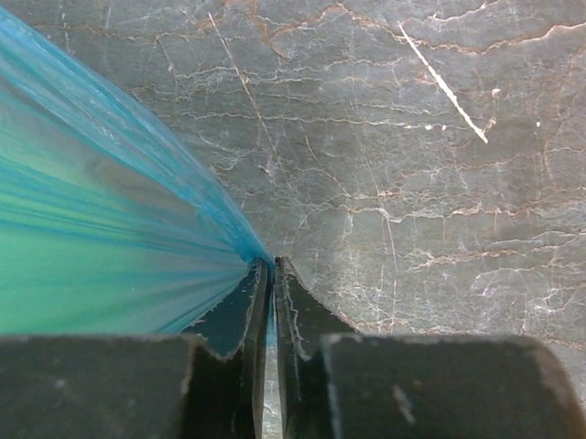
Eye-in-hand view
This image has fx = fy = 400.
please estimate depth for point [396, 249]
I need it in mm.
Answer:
191
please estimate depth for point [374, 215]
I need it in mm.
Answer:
191
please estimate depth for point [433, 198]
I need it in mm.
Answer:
190
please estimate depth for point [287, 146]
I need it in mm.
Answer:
189
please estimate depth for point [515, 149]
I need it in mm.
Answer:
189
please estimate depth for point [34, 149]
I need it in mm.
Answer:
182
